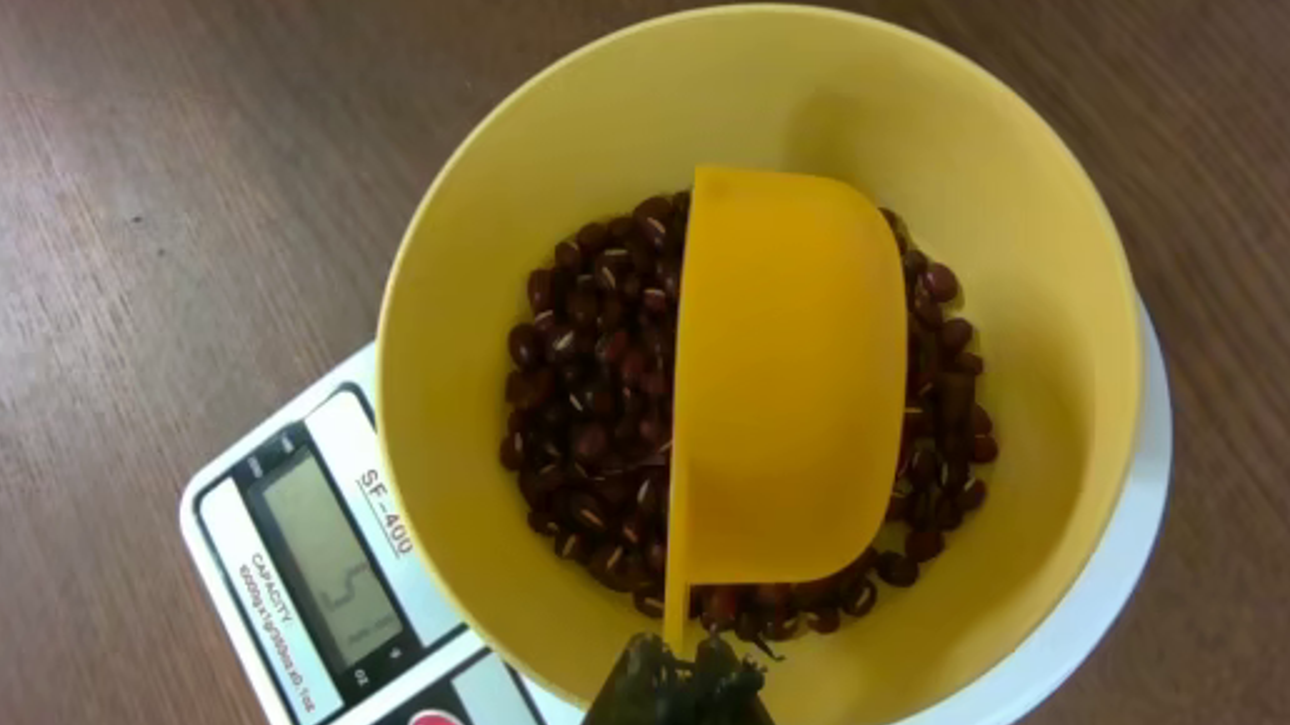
Looking at this photo, what's the depth of the bowl?
[a] 301 mm
[b] 150 mm
=> b
Looking at this photo, what's the depth of the scoop?
[a] 106 mm
[b] 171 mm
[c] 65 mm
=> a
How long is the scoop?
[a] 32 mm
[b] 57 mm
[c] 18 mm
[d] 11 mm
=> b
